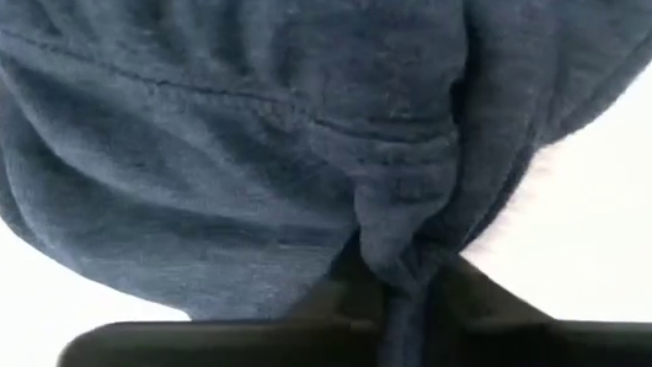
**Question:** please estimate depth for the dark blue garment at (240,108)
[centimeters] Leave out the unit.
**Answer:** 11.1

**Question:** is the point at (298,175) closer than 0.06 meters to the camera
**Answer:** Nope

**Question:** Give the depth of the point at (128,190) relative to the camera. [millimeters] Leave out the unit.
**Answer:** 135

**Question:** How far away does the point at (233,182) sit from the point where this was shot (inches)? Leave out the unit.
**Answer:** 4.5

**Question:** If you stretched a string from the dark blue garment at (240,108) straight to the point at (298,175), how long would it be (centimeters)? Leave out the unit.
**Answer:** 2.4

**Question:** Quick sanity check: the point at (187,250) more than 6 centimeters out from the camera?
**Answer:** Yep

